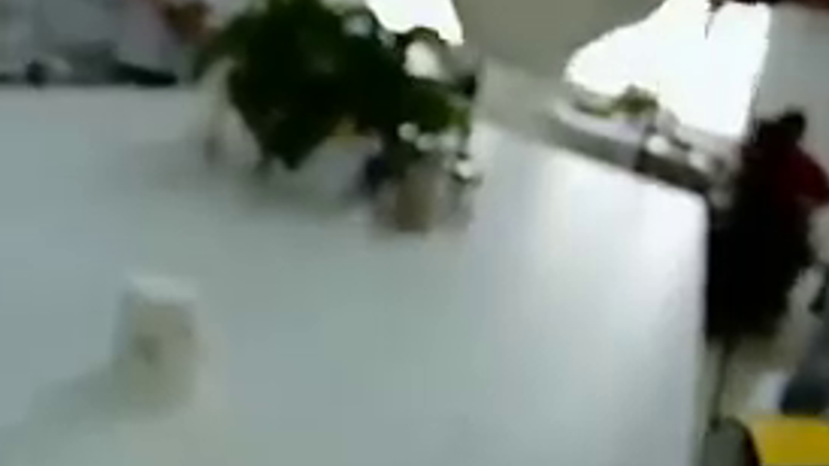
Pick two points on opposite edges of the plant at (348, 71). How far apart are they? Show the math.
Real span: about 25.6 cm
Opposite edges: (251, 135), (411, 31)
Span in the image = sqrt((411 - 251)^2 + (135 - 31)^2) = 191 px
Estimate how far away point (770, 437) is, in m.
0.09
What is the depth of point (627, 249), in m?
1.04
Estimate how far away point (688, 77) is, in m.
4.42
